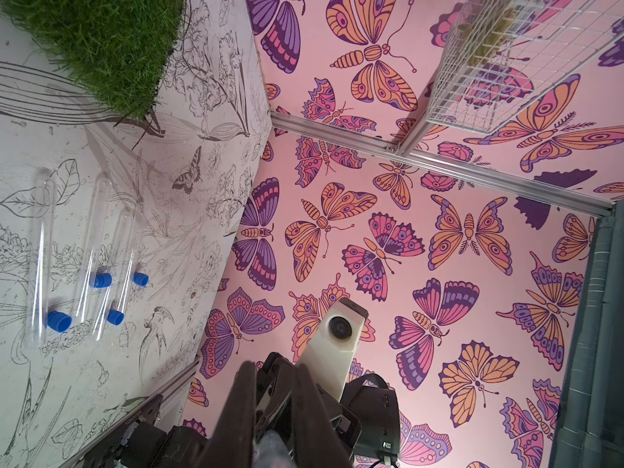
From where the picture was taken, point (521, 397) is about 0.77 m away.
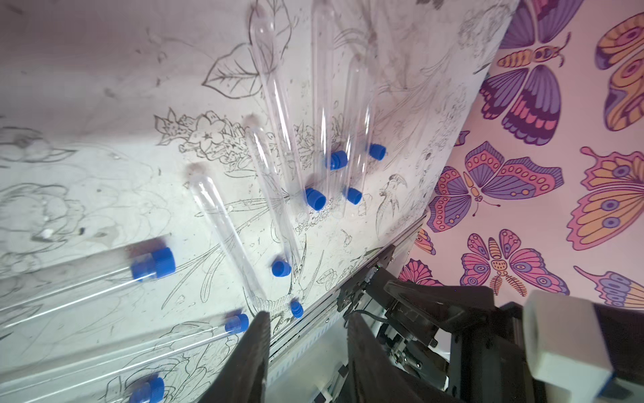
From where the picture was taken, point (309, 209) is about 0.24 m away.
